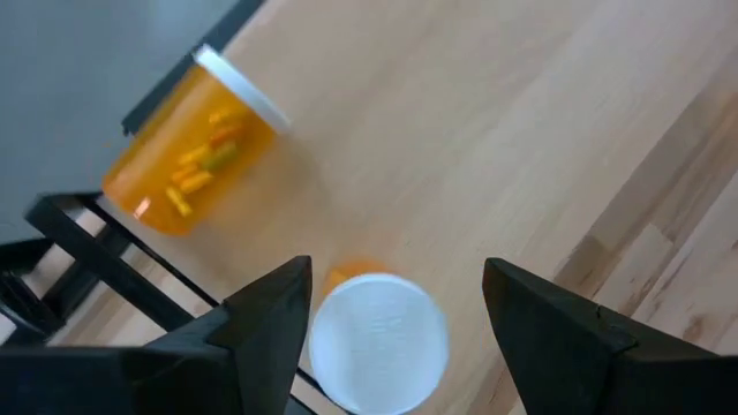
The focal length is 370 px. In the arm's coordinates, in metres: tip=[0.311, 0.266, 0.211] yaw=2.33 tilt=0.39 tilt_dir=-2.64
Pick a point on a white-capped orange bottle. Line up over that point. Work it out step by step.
White-capped orange bottle: pixel (377, 338)
Where the gripper would land: (406, 275)
Gap right in the image ≈ -0.010 m
Gap up in the image ≈ -0.014 m
Image right, in the arm's axes = (cos(yaw), sin(yaw)) = (cos(2.33), sin(2.33)) = (-0.688, 0.725)
Image up, in the arm's axes = (-sin(yaw), cos(yaw)) = (-0.725, -0.688)
Move = gap right · image right + gap up · image up = -0.010 · (-0.688, 0.725) + (-0.014) · (-0.725, -0.688) = (0.017, 0.002) m
New position = tip + move = (0.311, 0.266) + (0.017, 0.002) = (0.328, 0.268) m
Distance to move = √(0.017² + 0.002²) = 0.017 m
Lined up before moving (within 0.02 m)? 0.017 < 0.02, so yes
